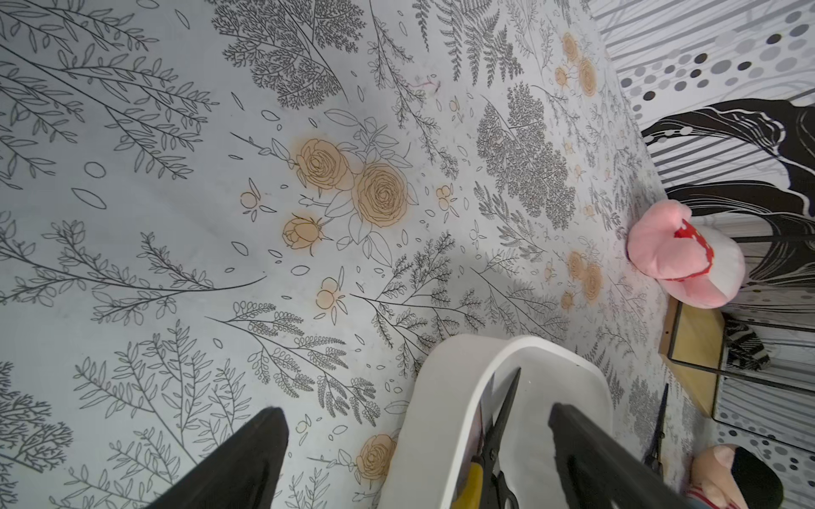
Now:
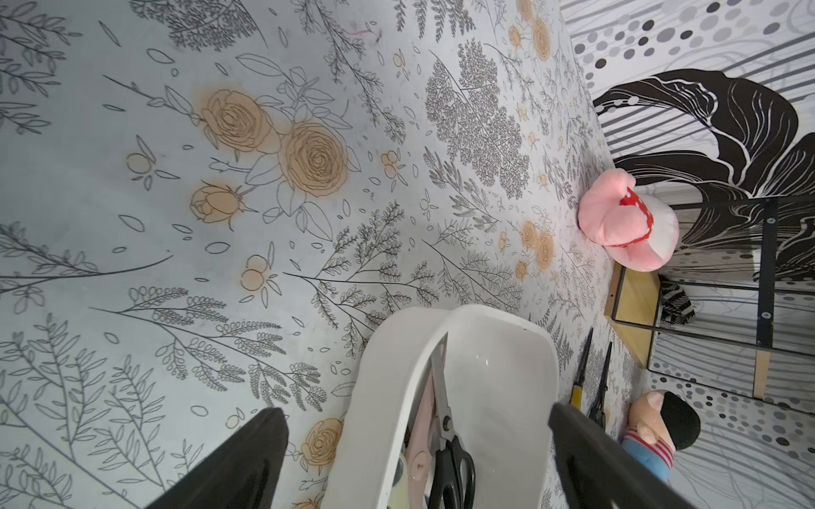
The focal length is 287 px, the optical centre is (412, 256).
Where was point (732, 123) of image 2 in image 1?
[804, 152]
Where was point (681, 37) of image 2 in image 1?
[739, 68]
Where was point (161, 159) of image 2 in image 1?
[265, 196]
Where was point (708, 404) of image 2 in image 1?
[793, 467]
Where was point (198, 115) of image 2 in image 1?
[293, 160]
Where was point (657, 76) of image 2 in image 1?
[713, 107]
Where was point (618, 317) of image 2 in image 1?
[675, 356]
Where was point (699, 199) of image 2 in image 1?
[769, 231]
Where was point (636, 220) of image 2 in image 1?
[694, 253]
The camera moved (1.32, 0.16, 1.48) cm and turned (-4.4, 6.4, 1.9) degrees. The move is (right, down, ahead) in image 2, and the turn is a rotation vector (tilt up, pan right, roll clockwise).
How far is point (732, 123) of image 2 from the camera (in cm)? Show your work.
In image 1: (804, 152)
Lens distortion: small
With the camera's turn undone = (804, 152) rotated by (4.4, -6.4, -1.9) degrees = (730, 130)
Disparity in y = 130 - 123 = 7 px, too small to triangulate
Estimated depth ≈ 38.4 cm
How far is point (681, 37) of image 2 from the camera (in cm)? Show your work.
In image 1: (739, 68)
Lens distortion: small, but non-square pixels can throw off triangulation
Estimated depth ≈ 33.6 cm
